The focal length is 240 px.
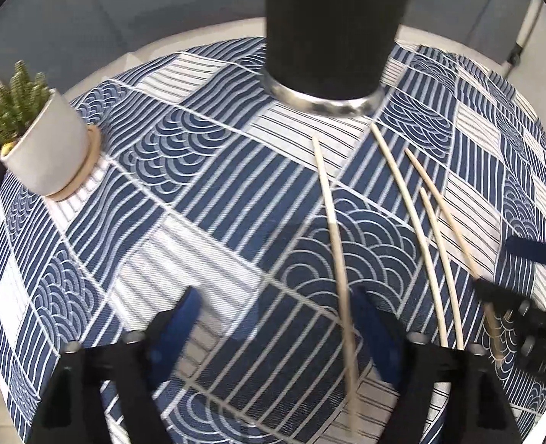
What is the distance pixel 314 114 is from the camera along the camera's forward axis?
169 millimetres

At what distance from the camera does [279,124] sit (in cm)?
16.5

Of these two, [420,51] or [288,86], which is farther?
[420,51]

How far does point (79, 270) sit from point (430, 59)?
0.47 m

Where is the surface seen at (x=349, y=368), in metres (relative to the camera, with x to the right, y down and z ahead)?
(0.041, 0.078, 0.104)

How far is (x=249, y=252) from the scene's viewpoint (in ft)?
0.42

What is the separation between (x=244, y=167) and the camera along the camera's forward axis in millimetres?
149

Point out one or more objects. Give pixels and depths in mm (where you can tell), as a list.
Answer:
- white pot (42, 145)
- blue-and-white patterned tablecloth (199, 225): 135 mm

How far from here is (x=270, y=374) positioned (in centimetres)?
10.4

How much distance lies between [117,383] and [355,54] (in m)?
0.20

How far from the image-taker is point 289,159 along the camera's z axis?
0.500 ft

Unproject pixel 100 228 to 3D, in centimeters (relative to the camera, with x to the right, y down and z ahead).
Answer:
(-12.2, 0.3, 13.4)

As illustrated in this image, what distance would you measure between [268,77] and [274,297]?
174 millimetres

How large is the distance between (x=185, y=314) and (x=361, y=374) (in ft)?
0.32

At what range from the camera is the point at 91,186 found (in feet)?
0.48

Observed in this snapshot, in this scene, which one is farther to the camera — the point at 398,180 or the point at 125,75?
the point at 125,75

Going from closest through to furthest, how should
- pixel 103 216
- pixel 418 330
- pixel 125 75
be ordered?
pixel 418 330 → pixel 103 216 → pixel 125 75

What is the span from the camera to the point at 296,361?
106 millimetres
